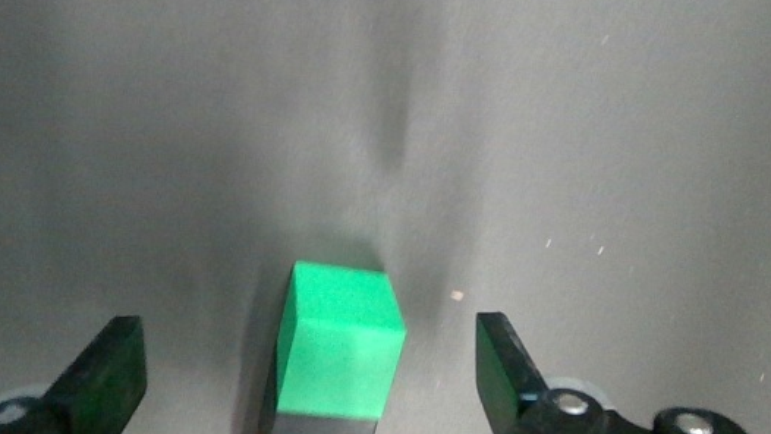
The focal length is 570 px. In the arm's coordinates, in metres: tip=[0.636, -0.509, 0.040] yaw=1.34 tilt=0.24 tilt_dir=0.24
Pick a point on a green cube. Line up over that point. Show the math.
Green cube: pixel (340, 336)
Spot straight below the gripper: (311, 342)
Error right in the image ≈ 0.009 m
Error up in the image ≈ 0.001 m
Image right, in the arm's axes = (cos(yaw), sin(yaw)) = (cos(1.34), sin(1.34)) = (0.229, 0.973)
Image up, in the arm's axes = (-sin(yaw), cos(yaw)) = (-0.973, 0.229)
Move = error right × image right + error up × image up = 0.009 × (0.229, 0.973) + 0.001 × (-0.973, 0.229) = (0.001, 0.009) m
Target = tip + move = (0.636, -0.509) + (0.001, 0.009) = (0.637, -0.500) m
Distance to move = √(0.001² + 0.009²) = 0.009 m
Lined up before moving (within 0.02 m)? 0.009 < 0.02, so yes
